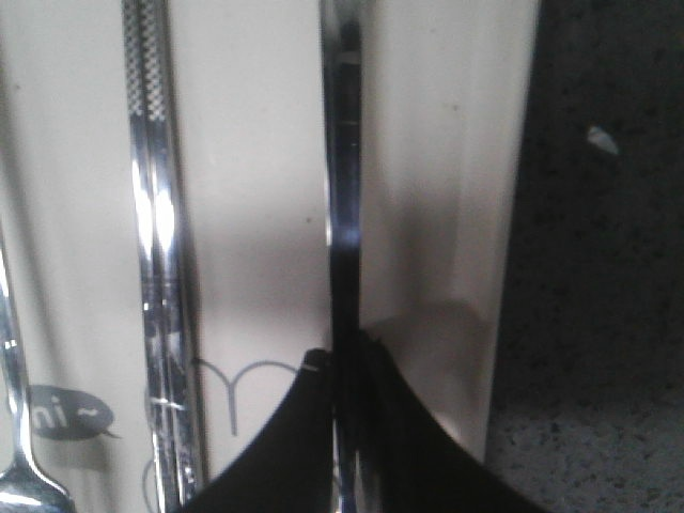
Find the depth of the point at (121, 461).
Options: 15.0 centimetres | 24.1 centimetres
15.0 centimetres
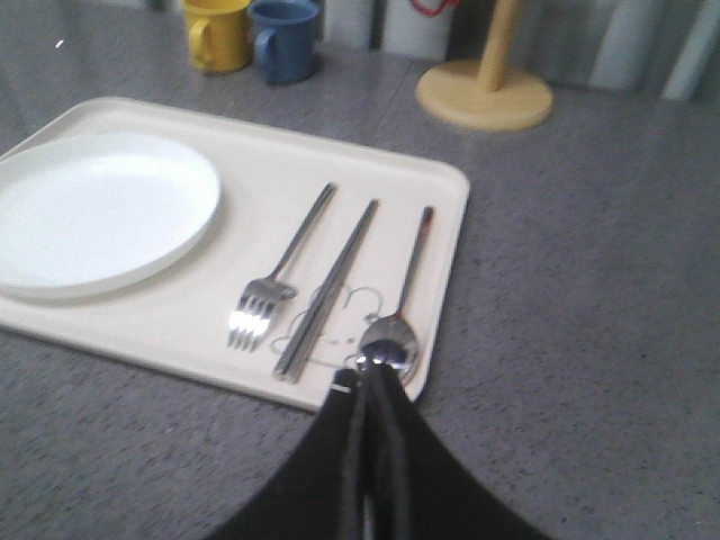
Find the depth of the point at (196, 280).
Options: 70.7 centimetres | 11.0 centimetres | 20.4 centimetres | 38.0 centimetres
38.0 centimetres
